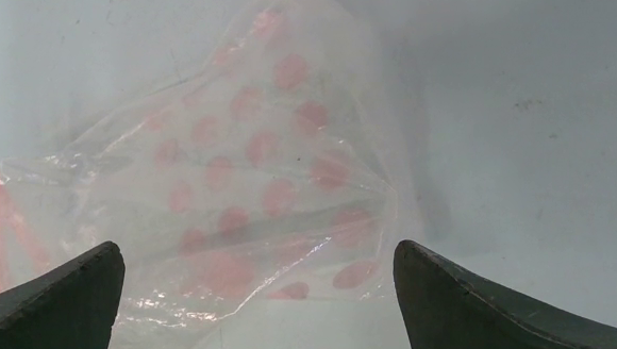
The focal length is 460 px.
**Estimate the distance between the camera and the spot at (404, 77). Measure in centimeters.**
28.6 centimetres.

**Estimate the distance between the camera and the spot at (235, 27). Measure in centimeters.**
35.7 centimetres.

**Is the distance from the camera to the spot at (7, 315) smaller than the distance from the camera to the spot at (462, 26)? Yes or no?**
Yes.

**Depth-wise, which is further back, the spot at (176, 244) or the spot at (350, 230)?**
The spot at (176, 244).

